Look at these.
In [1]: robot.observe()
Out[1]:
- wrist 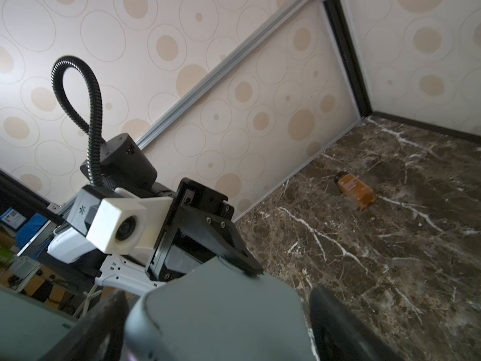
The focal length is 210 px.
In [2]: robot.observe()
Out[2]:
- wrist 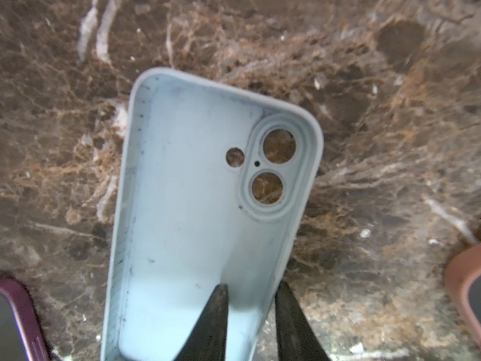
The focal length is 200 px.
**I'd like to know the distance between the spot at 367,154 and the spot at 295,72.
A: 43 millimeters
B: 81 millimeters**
A

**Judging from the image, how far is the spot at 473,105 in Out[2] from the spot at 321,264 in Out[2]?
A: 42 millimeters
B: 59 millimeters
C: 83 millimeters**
C

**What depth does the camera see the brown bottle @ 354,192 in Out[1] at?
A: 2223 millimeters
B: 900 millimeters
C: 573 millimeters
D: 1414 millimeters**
C

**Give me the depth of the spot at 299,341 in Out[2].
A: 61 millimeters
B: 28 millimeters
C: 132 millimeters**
A

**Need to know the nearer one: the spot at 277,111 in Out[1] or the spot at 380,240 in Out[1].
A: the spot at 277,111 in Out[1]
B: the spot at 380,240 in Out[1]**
B

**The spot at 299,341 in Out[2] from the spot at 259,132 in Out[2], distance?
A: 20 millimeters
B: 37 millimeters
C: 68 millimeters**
C

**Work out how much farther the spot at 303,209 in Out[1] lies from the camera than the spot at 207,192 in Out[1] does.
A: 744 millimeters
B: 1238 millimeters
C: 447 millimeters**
C

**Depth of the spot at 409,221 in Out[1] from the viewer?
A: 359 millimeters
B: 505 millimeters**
B

